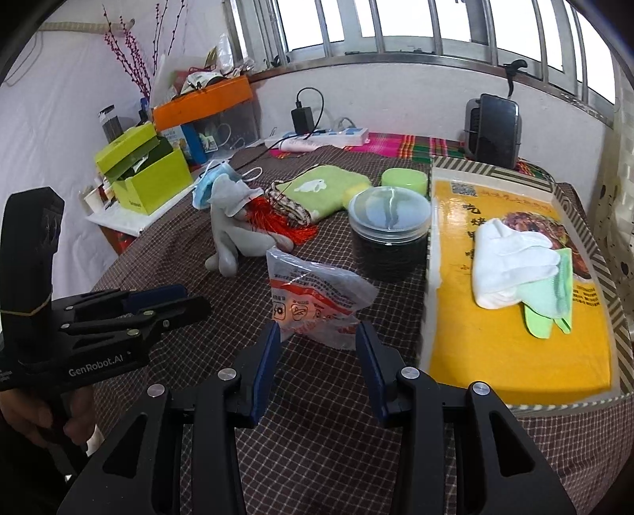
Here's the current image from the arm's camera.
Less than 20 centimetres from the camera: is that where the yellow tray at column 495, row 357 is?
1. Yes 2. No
1.

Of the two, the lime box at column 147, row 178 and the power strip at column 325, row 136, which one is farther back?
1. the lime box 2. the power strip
2.

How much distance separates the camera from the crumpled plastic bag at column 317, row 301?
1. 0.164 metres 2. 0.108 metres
1.

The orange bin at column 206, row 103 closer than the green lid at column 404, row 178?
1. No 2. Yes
1.

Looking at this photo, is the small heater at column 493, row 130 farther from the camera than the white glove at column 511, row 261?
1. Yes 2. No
1.

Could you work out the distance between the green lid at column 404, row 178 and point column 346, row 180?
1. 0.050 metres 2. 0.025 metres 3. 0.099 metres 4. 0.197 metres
3.

